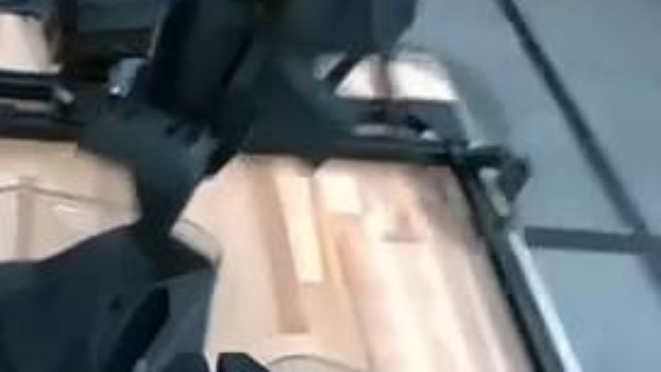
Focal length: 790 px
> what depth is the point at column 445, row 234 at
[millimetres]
778 millimetres
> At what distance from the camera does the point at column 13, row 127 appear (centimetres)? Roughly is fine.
69 centimetres
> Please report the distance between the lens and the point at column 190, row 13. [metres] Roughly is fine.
0.39 metres
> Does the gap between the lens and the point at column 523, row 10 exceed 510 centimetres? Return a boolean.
false
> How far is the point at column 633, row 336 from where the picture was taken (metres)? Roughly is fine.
2.09 metres
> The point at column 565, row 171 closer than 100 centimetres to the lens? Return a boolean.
false
